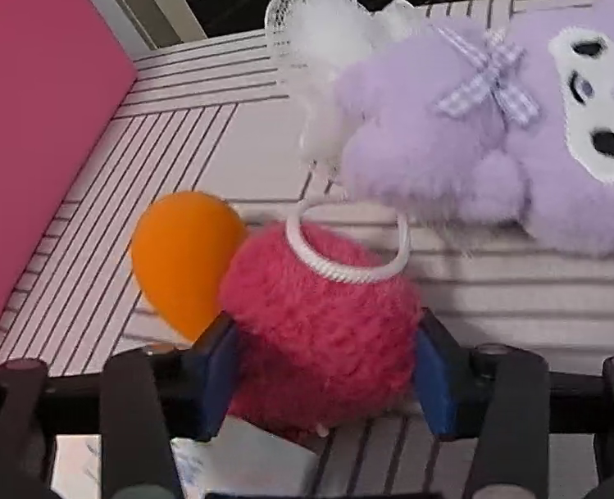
Depth reading at the surface at (84, 337)? 234 mm
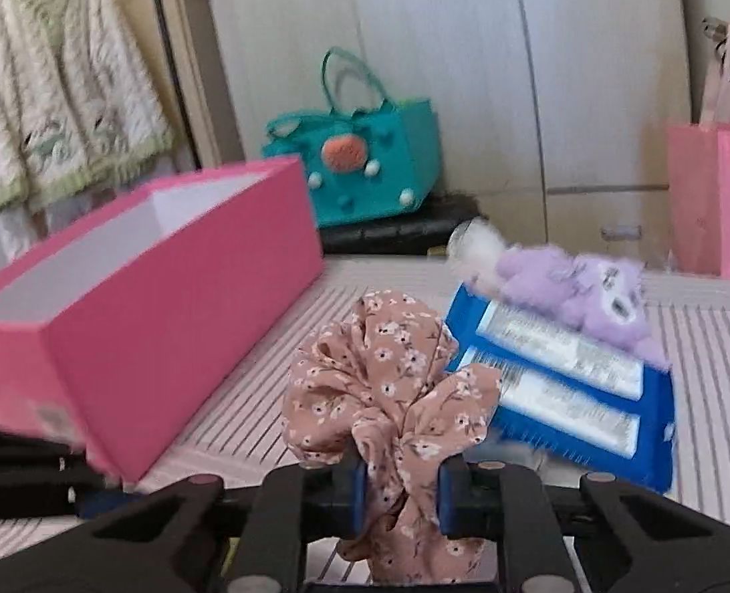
Depth reading at the surface at (420, 212)? 981 mm
